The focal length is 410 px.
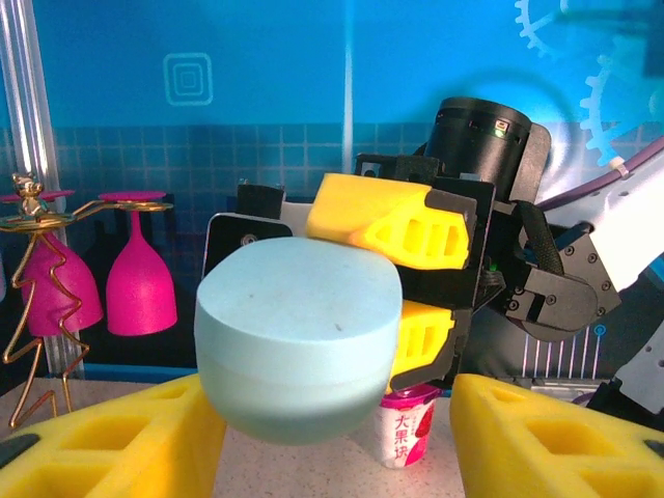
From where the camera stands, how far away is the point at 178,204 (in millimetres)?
655

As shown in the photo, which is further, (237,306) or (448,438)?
(448,438)

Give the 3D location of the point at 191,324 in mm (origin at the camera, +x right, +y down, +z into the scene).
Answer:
(-243, 131, 696)

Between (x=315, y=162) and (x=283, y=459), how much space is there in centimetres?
41.0

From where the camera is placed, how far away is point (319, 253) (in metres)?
0.095

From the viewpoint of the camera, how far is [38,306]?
470 mm

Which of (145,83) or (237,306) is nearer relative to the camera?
(237,306)

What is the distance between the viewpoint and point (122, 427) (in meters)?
0.070

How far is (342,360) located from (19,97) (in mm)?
768

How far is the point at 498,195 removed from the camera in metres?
0.235

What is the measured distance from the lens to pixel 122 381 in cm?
68.2

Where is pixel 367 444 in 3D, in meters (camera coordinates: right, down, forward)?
(0.045, 0.245, 0.501)

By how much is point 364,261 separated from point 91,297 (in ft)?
1.716

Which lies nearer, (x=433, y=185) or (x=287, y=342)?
(x=287, y=342)

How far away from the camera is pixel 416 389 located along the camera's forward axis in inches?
17.30

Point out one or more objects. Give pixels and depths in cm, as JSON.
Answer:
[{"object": "blue grid-patterned back wall", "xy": [311, 83], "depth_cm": 59.9}]

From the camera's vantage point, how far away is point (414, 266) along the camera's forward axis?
0.121 m

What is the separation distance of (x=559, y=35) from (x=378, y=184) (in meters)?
0.603
